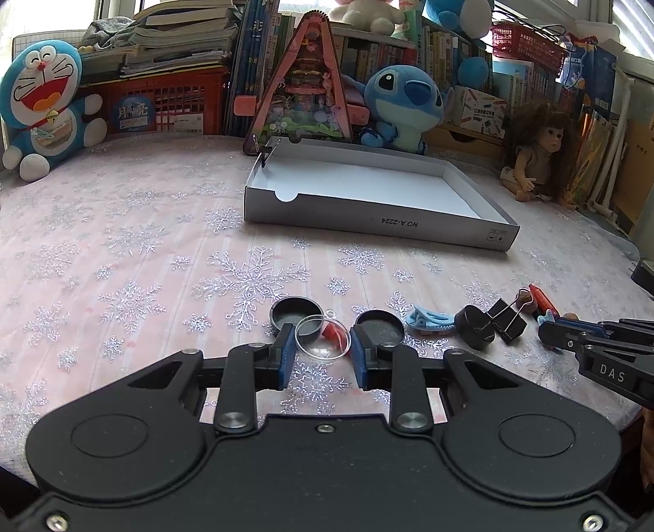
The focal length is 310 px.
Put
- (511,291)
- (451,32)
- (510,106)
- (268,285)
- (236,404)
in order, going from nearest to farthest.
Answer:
(236,404)
(268,285)
(511,291)
(451,32)
(510,106)

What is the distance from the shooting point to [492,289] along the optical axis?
255 mm

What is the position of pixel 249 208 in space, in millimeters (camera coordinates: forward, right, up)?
(273, -69, 46)

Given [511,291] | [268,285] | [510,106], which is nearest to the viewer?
[268,285]

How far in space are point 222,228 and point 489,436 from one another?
262 millimetres

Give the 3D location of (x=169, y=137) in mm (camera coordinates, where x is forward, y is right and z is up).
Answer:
(479, -288, 222)

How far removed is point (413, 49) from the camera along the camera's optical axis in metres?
0.483

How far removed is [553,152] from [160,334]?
0.756 meters

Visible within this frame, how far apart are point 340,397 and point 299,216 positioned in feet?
0.568

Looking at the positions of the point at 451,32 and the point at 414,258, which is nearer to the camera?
the point at 414,258

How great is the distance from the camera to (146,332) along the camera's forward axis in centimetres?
16.2

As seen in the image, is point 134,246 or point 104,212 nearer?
point 134,246

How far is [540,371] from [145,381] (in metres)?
0.247

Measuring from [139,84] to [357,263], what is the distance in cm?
53.6

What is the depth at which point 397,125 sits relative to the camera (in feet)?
1.561

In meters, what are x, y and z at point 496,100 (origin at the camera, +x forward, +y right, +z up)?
(0.551, 0.394, 0.360)

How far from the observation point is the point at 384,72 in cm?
44.6

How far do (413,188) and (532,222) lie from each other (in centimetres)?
22.2

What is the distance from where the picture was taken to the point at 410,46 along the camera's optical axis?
492 mm

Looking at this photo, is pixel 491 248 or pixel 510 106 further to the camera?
pixel 510 106

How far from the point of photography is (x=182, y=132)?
19.67 inches

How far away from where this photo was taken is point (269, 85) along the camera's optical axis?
40.5 centimetres

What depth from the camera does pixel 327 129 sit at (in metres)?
0.471
